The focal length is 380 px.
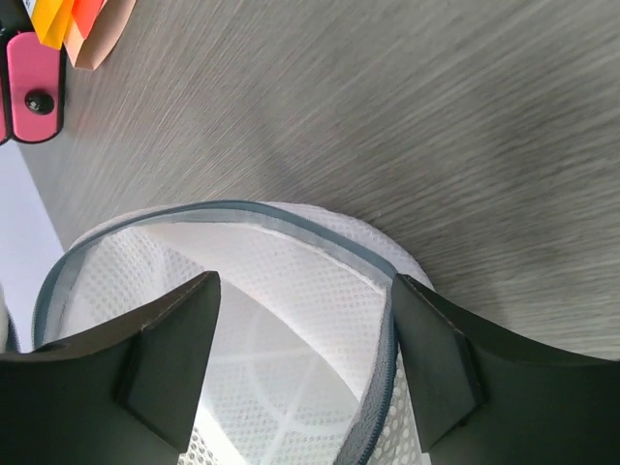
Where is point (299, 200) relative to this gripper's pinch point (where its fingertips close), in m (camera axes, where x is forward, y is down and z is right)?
(0.099, -0.039, -0.005)

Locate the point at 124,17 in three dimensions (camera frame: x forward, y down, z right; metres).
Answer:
(0.328, -0.187, -0.163)

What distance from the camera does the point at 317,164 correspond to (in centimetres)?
22.8

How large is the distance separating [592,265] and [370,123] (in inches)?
4.56

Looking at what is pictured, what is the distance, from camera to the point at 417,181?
0.187 metres

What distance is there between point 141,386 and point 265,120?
198 millimetres

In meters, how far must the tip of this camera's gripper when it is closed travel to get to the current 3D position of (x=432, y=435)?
0.071

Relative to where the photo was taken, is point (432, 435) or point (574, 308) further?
point (574, 308)

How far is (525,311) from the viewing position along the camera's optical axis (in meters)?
0.169

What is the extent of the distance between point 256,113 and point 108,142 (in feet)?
0.911

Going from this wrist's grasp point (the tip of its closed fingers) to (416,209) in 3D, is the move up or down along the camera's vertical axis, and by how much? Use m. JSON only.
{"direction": "up", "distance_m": 0.029}

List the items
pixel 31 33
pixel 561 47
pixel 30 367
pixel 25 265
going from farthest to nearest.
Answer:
pixel 25 265, pixel 31 33, pixel 561 47, pixel 30 367

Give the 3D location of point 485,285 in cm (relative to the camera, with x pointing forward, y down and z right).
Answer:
(17.8, 2.5, 8.2)

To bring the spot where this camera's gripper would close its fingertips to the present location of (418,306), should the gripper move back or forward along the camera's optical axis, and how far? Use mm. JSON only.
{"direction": "back", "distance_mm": 39}

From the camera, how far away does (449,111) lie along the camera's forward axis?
0.166 metres

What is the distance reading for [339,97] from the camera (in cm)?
20.3

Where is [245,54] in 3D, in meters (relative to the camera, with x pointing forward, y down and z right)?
(0.243, -0.114, -0.042)

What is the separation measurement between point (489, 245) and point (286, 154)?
13.4 cm

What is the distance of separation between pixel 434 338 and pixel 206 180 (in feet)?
0.859

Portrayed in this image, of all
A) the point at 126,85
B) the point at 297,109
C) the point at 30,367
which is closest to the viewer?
the point at 30,367

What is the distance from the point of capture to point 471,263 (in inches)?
7.09

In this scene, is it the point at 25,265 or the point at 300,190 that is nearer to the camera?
the point at 300,190

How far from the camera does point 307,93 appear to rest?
0.713ft

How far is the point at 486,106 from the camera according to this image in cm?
15.5

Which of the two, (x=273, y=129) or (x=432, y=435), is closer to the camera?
(x=432, y=435)

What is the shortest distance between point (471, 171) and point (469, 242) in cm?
3.3

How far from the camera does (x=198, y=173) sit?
1.067 feet
